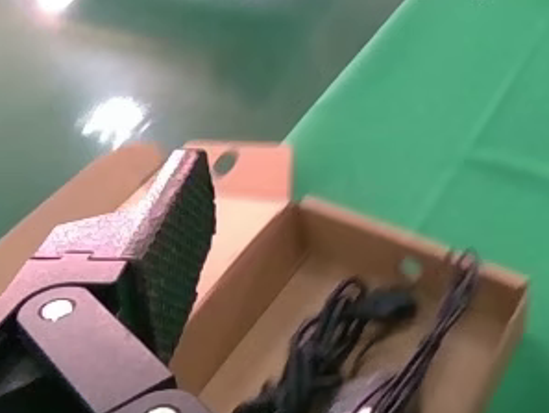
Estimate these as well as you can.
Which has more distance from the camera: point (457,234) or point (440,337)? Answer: point (457,234)
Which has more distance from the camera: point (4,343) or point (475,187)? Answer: point (475,187)
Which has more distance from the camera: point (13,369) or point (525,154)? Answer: point (525,154)
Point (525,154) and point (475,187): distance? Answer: roughly 2.4 in
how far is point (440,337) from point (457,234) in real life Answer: roughly 4.8 in
